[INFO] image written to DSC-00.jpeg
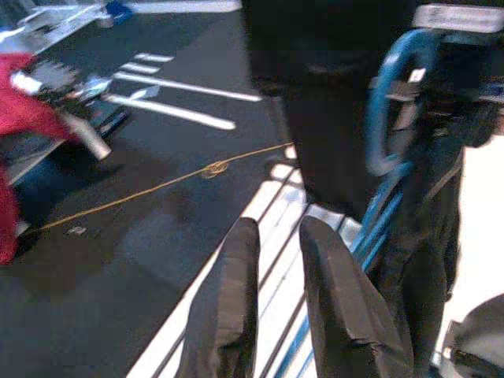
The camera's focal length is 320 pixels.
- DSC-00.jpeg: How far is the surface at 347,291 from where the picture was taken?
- ~6.6 cm
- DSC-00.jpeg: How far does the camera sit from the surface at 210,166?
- ~123.9 cm
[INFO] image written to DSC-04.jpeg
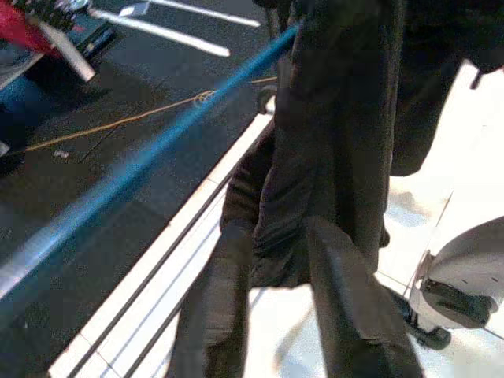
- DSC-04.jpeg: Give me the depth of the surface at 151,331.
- ~79.7 cm
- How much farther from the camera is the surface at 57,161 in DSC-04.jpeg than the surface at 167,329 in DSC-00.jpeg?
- 24.7 cm
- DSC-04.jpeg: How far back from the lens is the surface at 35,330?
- ~82.9 cm
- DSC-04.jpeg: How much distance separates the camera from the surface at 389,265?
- ~80.0 cm
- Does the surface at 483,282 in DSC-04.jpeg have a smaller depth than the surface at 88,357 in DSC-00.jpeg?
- yes
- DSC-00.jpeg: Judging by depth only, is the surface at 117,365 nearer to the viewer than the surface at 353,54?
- no
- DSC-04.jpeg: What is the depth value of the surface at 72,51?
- ~123.1 cm
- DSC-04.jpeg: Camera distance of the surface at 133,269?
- ~87.8 cm
